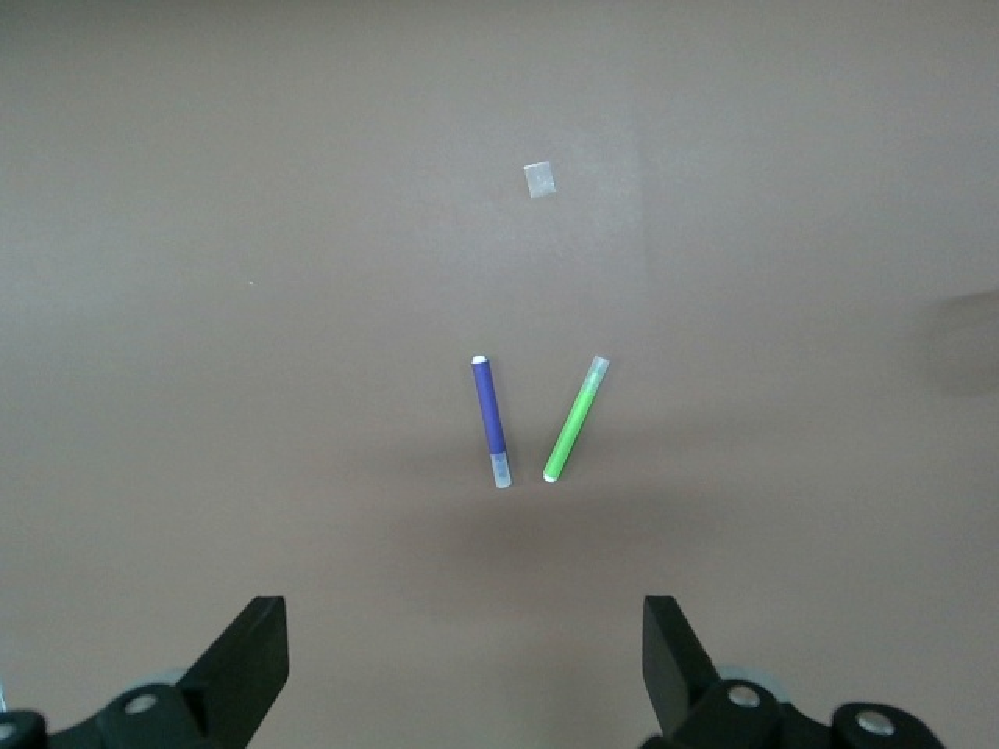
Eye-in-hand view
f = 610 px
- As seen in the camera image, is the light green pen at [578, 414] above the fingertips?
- yes
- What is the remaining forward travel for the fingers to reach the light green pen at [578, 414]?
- 42 cm
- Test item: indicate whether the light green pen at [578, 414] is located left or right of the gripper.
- right
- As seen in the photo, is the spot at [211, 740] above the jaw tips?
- no
